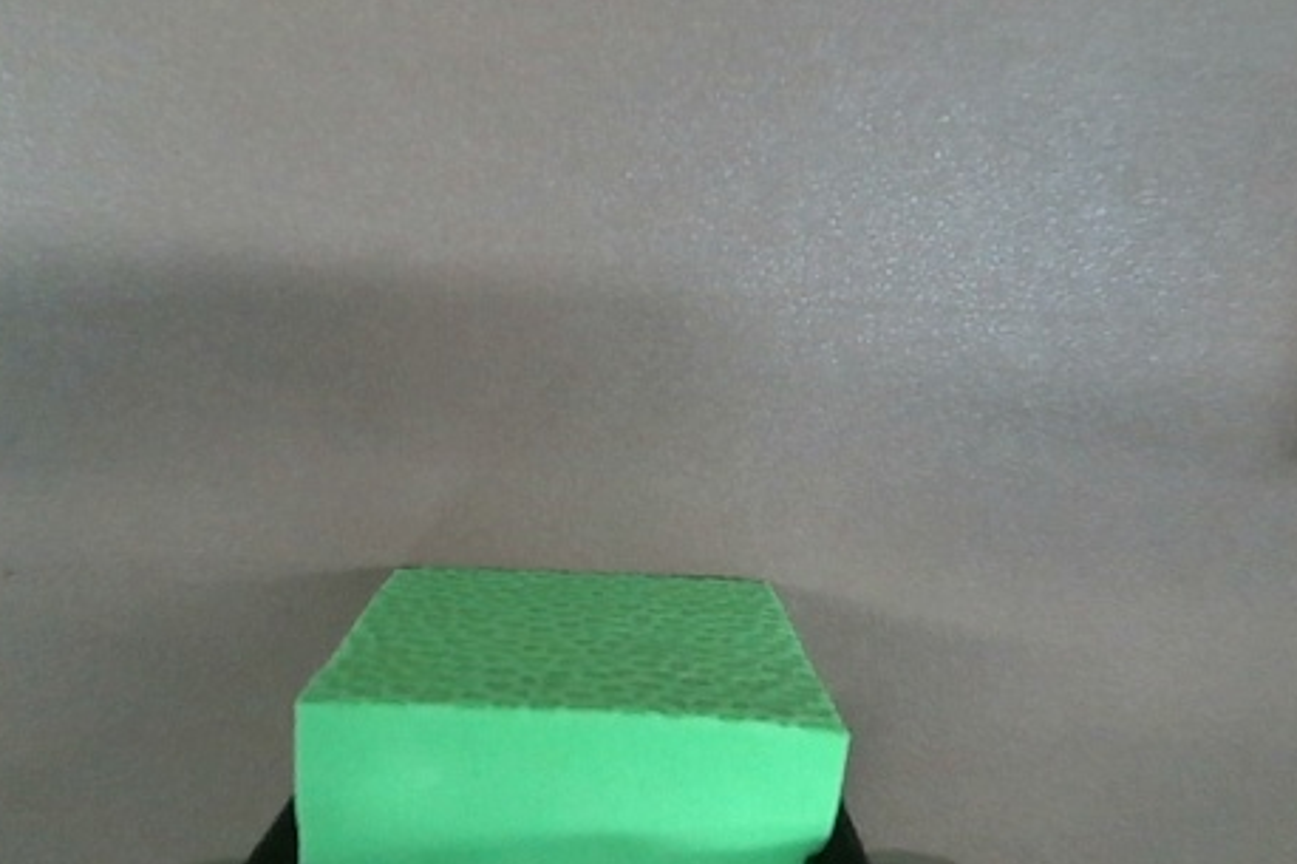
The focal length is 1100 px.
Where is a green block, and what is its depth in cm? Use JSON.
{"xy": [570, 777], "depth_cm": 12.1}
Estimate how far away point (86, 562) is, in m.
0.170
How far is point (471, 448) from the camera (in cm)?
17.2
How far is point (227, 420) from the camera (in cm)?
16.9
